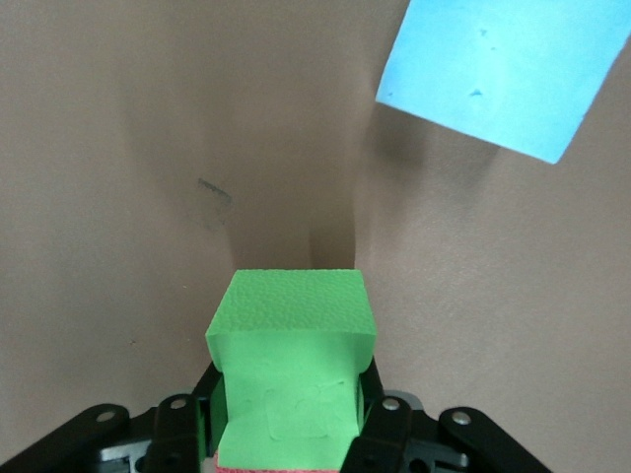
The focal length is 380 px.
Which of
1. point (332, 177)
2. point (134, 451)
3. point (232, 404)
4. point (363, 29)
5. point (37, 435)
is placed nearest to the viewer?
point (134, 451)

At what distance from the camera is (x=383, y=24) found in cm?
16.2

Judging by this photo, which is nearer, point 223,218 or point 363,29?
point 363,29

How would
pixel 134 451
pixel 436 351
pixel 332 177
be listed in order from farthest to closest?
1. pixel 436 351
2. pixel 332 177
3. pixel 134 451

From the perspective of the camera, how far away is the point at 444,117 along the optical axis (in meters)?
0.118

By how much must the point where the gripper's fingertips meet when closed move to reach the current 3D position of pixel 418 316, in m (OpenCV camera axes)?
(0.064, -0.021, 0.042)

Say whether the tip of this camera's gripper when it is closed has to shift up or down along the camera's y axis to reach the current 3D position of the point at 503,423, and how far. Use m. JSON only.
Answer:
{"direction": "down", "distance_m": 0.044}

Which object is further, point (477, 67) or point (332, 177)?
point (332, 177)

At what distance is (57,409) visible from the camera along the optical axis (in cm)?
27.5

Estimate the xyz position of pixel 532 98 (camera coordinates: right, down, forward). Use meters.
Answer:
(0.064, -0.042, 0.112)

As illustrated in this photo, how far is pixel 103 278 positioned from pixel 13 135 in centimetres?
9.1

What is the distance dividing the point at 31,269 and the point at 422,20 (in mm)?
257

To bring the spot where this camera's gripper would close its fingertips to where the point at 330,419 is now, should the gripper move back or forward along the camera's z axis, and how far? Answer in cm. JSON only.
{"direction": "back", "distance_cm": 2.4}

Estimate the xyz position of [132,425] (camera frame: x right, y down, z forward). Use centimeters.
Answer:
(-5.5, 5.4, 11.1)

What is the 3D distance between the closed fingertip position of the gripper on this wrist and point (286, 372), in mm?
33

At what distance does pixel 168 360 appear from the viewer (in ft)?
0.799

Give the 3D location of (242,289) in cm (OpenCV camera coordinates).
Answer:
(-3.2, 2.0, 16.0)

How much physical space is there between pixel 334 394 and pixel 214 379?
0.043m

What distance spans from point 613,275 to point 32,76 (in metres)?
0.306

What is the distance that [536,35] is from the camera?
10.7cm

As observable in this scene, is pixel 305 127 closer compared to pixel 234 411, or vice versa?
pixel 234 411

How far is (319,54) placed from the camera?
0.170 metres

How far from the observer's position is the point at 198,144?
192mm

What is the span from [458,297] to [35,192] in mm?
243

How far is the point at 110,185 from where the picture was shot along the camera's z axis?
0.208m

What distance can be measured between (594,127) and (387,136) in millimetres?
88

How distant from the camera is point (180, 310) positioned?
9.01 inches
